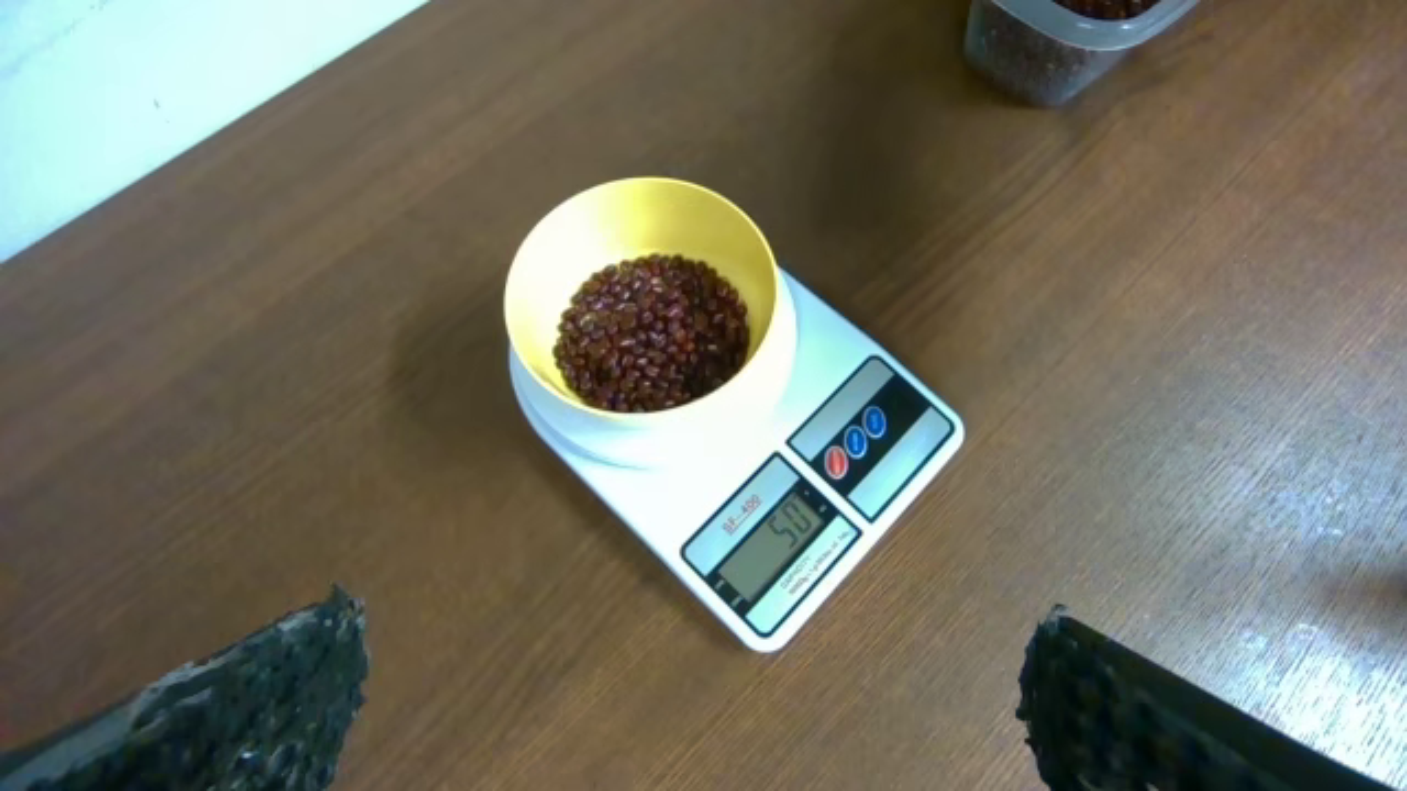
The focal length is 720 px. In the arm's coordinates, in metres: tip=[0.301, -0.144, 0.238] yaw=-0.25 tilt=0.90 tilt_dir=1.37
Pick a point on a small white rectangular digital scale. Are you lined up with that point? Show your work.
Small white rectangular digital scale: pixel (759, 519)
Where the gripper would land if it went straight down: (733, 708)
Offset right in the image: about 0.013 m
Offset up in the image: about 0.081 m
Image right, in the arm's axes = (cos(yaw), sin(yaw)) = (cos(-0.25), sin(-0.25)) = (0.969, -0.247)
Image up, in the arm's axes = (-sin(yaw), cos(yaw)) = (0.247, 0.969)
Move = offset right * image right + offset up * image up = 0.013 * (0.969, -0.247) + 0.081 * (0.247, 0.969) = (0.033, 0.075) m
New position = tip + move = (0.301, -0.144) + (0.033, 0.075) = (0.334, -0.069) m
Length of the move = sqrt(0.033^2 + 0.075^2) = 0.082 m
Lined up (within 0.02 m)? 0.082 >= 0.02, so no
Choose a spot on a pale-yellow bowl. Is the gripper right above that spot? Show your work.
Pale-yellow bowl: pixel (632, 218)
Where the gripper would land if it went straight down: (733, 708)
Offset right in the image: about -0.046 m
Offset up in the image: about 0.216 m
Image right, in the arm's axes = (cos(yaw), sin(yaw)) = (cos(-0.25), sin(-0.25)) = (0.969, -0.247)
Image up, in the arm's axes = (-sin(yaw), cos(yaw)) = (0.247, 0.969)
Move = offset right * image right + offset up * image up = -0.046 * (0.969, -0.247) + 0.216 * (0.247, 0.969) = (0.009, 0.221) m
New position = tip + move = (0.301, -0.144) + (0.009, 0.221) = (0.310, 0.077) m
Length of the move = sqrt(0.009^2 + 0.221^2) = 0.221 m
Lined up (within 0.02 m)? 0.221 >= 0.02, so no
